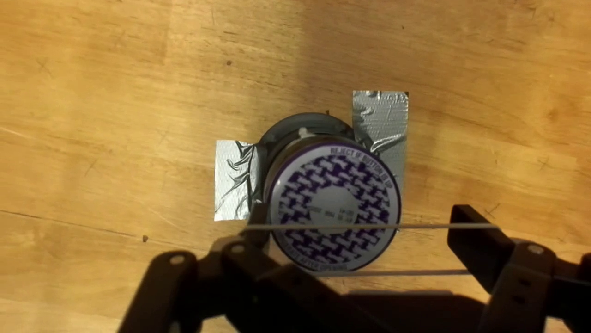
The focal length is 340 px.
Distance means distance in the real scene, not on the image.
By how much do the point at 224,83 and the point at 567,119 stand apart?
0.301 meters

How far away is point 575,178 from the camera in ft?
1.001

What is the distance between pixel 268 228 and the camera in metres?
0.142

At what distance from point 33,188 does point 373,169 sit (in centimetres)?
29.8

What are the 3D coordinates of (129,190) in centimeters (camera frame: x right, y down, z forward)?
(-14.8, 2.0, 29.6)

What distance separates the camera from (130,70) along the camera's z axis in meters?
0.285

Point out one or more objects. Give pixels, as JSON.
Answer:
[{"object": "rubber band", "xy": [424, 226]}]

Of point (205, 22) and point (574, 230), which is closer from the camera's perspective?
point (205, 22)

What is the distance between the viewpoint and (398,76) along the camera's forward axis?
11.45 inches

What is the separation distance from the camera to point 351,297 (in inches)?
3.84

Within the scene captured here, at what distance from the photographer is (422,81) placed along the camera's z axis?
11.50 inches

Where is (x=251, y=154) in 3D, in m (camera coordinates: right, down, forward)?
(-0.040, -0.012, 0.295)

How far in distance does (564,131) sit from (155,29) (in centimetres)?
36.4

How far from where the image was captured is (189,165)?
0.295 metres

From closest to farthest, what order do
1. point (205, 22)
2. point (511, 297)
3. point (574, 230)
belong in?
point (511, 297) < point (205, 22) < point (574, 230)

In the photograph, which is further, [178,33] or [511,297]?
[178,33]

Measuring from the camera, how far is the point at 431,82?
0.959 feet

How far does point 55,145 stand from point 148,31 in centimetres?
12.6
